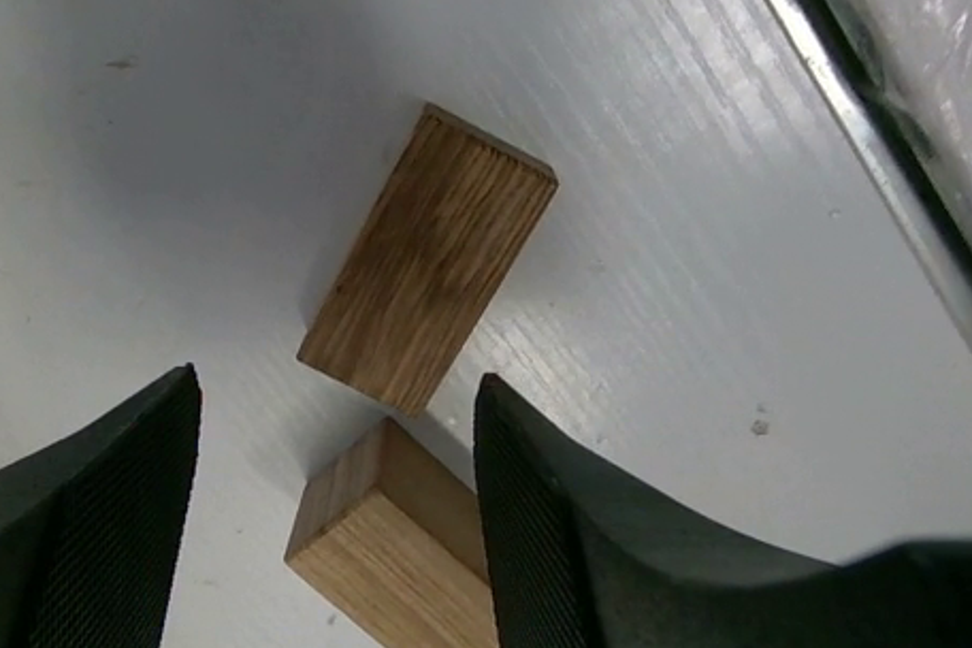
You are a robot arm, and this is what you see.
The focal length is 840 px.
1. Starting a slow downward pan at the top of the picture, which would a viewer see before the other: the short tan block near 384,540 or the dark brown wood block near 457,212?
the dark brown wood block
2. Ranked by vertical place in the image, with rank 1 nearest the top edge, which of the short tan block near 384,540 or the dark brown wood block near 457,212 has the lower-numbered rank?
the dark brown wood block
